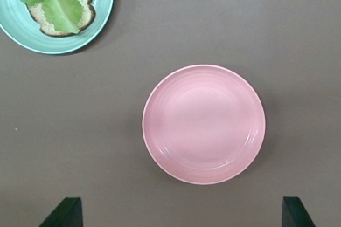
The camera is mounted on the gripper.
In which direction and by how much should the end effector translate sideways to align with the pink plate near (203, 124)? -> 0.9cm right
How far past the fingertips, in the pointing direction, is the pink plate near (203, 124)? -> 39.8cm
